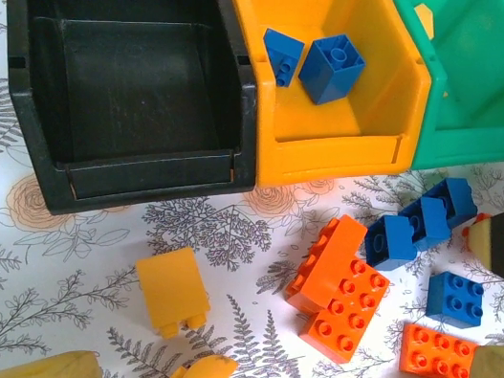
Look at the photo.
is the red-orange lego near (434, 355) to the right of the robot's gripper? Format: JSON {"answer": true}
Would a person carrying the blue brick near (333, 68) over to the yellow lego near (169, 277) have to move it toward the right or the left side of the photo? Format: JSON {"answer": "left"}
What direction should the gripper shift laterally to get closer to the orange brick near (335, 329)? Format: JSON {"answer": "right"}
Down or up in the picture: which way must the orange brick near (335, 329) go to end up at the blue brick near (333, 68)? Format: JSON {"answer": "up"}
